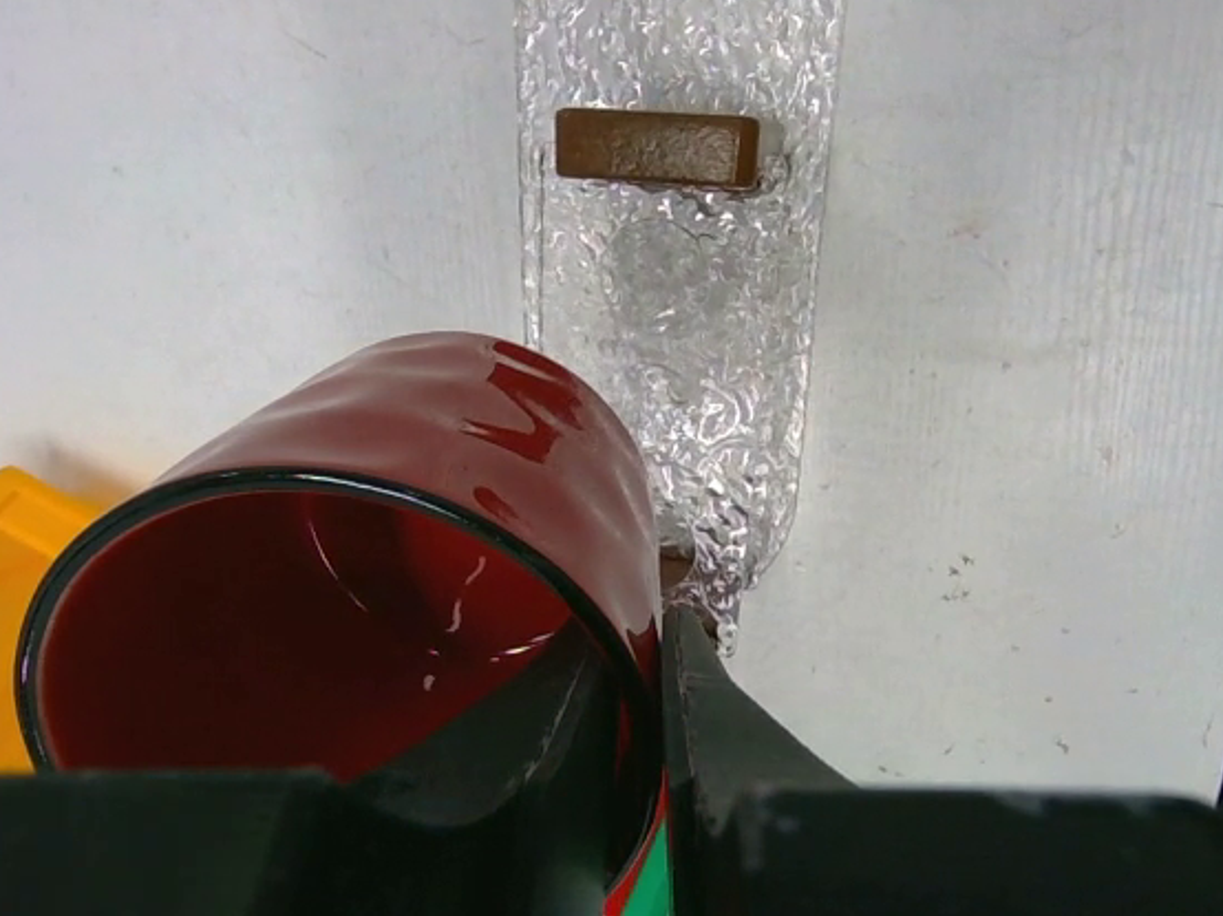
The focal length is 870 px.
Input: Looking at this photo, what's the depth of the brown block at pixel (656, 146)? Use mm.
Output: 243
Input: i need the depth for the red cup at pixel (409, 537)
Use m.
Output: 0.177
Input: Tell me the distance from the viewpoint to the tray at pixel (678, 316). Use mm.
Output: 345
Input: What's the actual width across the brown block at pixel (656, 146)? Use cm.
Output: 1.8
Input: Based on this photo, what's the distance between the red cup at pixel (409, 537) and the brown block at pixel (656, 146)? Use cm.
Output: 13.6
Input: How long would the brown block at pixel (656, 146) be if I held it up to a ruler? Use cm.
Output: 5.7
